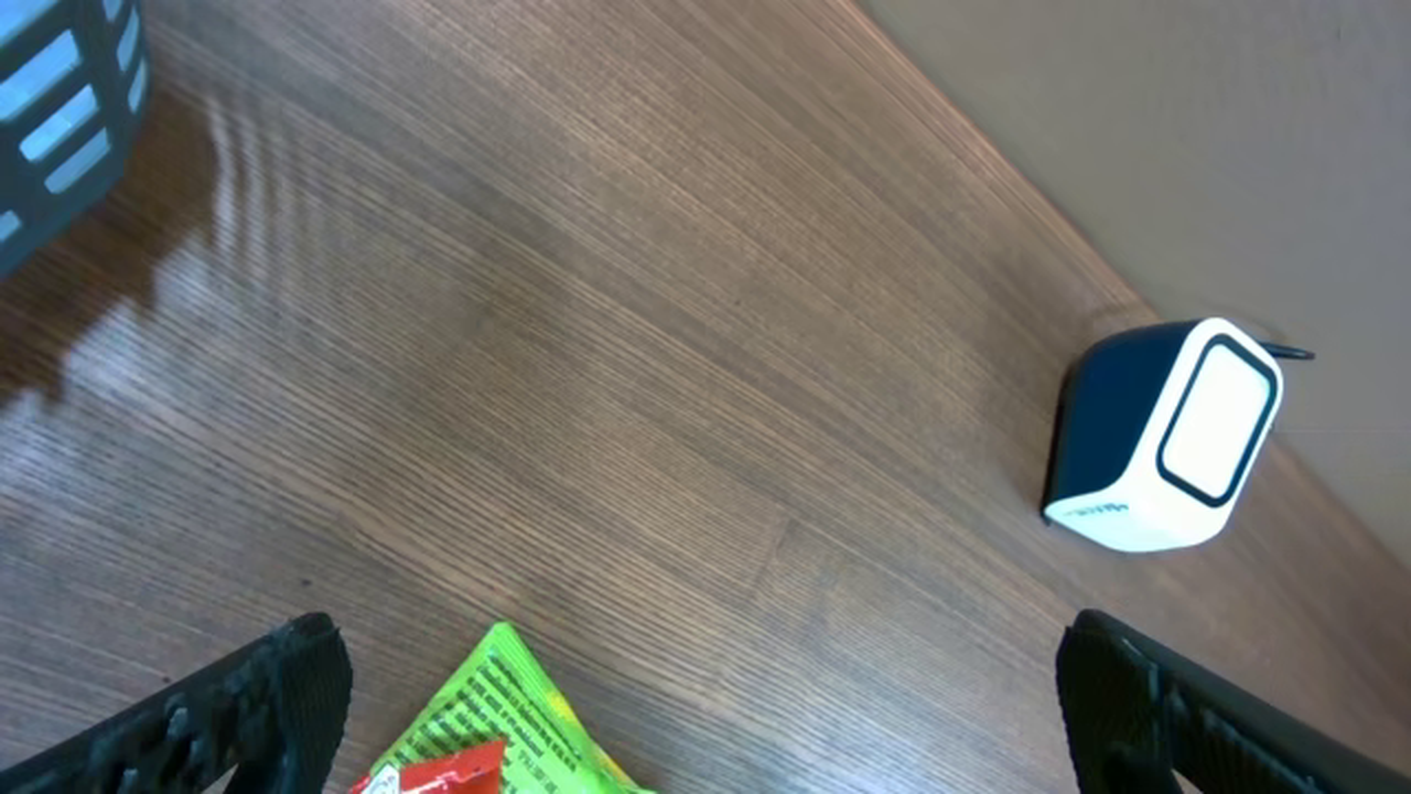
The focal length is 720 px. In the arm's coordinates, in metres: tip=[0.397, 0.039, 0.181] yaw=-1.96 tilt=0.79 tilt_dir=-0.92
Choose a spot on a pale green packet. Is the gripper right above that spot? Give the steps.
Pale green packet: pixel (497, 702)
Where the gripper would land: (462, 581)
Offset right in the image: about 0.008 m
Offset up in the image: about -0.038 m
Image right, in the arm's axes = (cos(yaw), sin(yaw)) = (cos(-1.96), sin(-1.96)) = (-0.379, -0.925)
Image up, in the arm's axes = (-sin(yaw), cos(yaw)) = (0.925, -0.379)
Move = offset right * image right + offset up * image up = 0.008 * (-0.379, -0.925) + (-0.038) * (0.925, -0.379) = (-0.038, 0.007) m
Target = tip + move = (0.397, 0.039) + (-0.038, 0.007) = (0.359, 0.046) m
Distance to move = sqrt((-0.038)^2 + 0.007^2) = 0.039 m
Lined up (within 0.02 m)? 0.039 >= 0.02, so no
